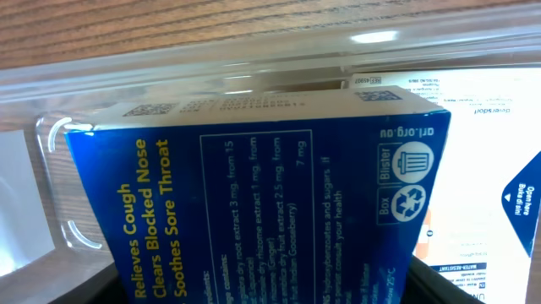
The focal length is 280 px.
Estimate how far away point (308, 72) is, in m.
0.163
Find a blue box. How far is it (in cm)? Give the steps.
Position in the image: (258, 195)
Edge pixels: (90, 199), (429, 194)
Apparent span = √((429 − 90)² + (199 − 194)²) = 339 px
Real span ≈ 7.8 cm
Distance = focal length × real span / apparent span = 280 × 7.8 / 339 = 6.4 cm
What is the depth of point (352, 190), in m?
0.062
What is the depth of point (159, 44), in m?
0.174
